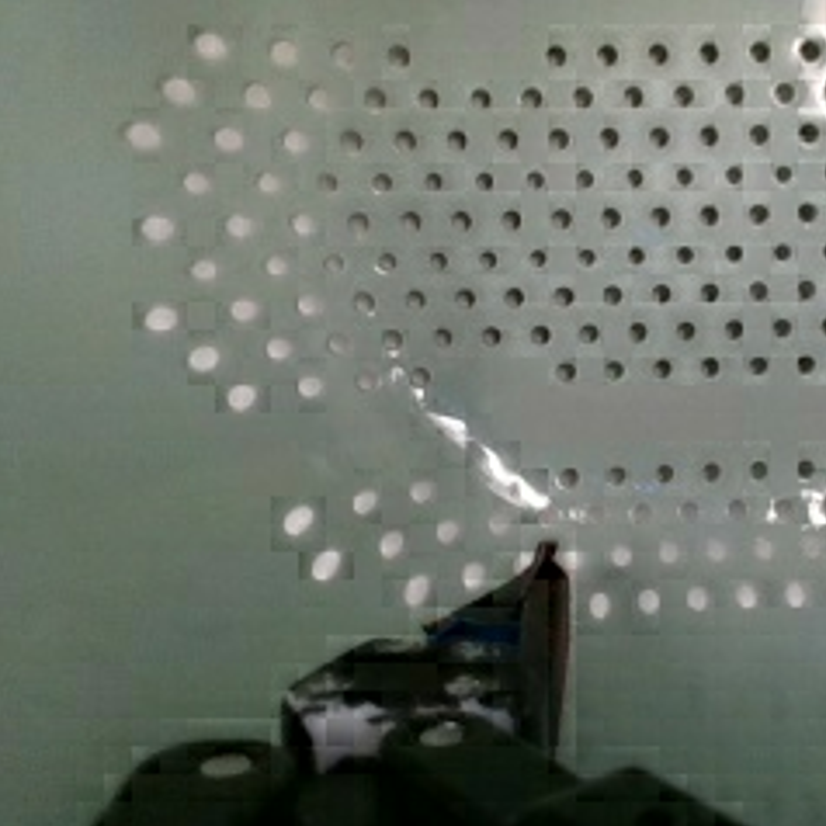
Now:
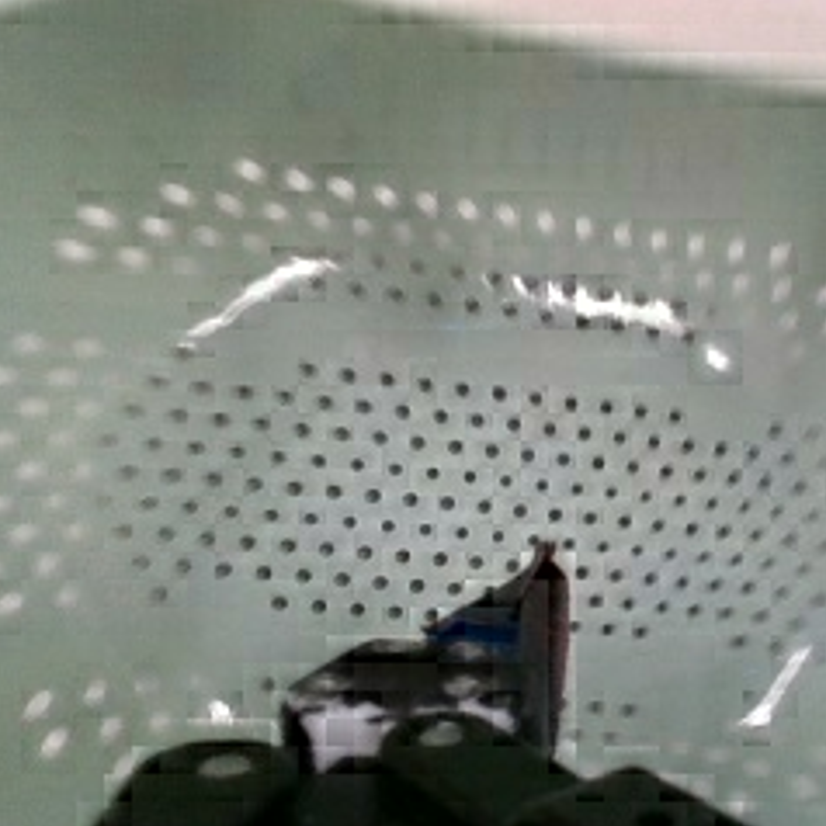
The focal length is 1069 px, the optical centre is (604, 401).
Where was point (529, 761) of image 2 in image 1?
on the gripper
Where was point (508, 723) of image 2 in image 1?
on the gripper
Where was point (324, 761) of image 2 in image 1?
on the gripper
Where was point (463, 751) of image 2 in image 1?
on the gripper
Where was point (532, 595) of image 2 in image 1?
on the gripper
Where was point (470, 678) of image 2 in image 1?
on the gripper
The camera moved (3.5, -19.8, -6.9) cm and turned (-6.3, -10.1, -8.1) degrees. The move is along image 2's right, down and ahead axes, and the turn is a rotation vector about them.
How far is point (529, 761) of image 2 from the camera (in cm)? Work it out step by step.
Match in image 1: it moves with the camera, so can't triangulate
Estimated depth ~ 9.9 cm
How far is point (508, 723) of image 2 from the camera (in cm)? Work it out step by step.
Match in image 1: it moves with the camera, so can't triangulate
Estimated depth ~ 11.1 cm
